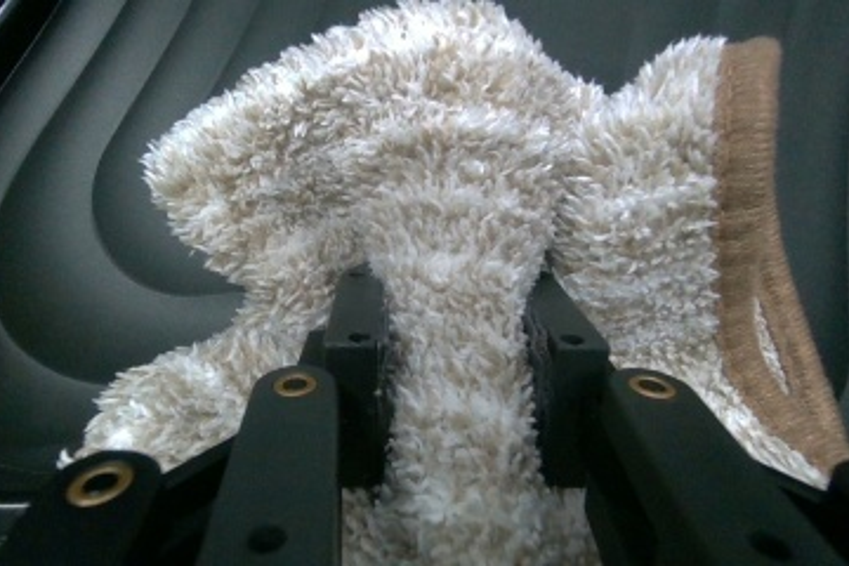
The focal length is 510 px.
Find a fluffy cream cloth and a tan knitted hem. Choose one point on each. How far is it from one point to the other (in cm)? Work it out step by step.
Fluffy cream cloth: pixel (411, 149), depth ≈ 10.6 cm
Tan knitted hem: pixel (795, 413), depth ≈ 10.9 cm
Gap across the image ≈ 9.9 cm
Depth gap = 10.9 - 10.6 = 0.3 cm
Distance = sqrt(gap across the image^2 + depth gap^2) = sqrt(9.9^2 + 0.3^2) = 9.9 cm
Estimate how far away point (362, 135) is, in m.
0.11
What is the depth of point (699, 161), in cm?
10.6
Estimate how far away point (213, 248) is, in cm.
12.2
